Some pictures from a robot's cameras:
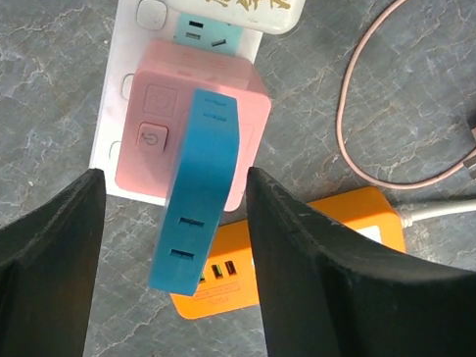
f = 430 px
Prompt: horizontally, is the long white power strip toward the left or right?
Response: left

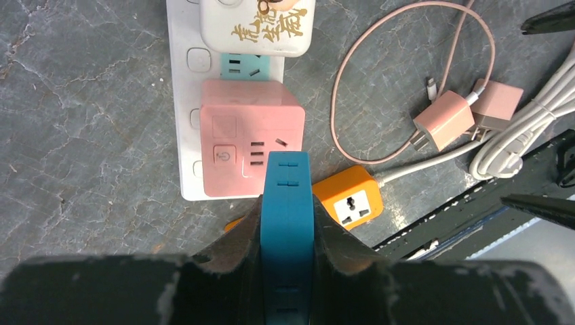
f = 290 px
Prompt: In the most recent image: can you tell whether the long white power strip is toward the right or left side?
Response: left

